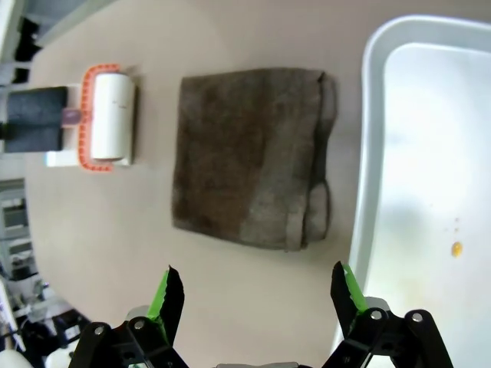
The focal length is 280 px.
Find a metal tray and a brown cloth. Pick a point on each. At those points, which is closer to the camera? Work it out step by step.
Metal tray: at (423, 207), depth ≈ 19.8 cm
Brown cloth: at (255, 128), depth ≈ 25.3 cm
Depths: 19.8 < 25.3
Closer: metal tray
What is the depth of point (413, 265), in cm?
20.6
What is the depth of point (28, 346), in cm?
144.3
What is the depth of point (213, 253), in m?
0.302
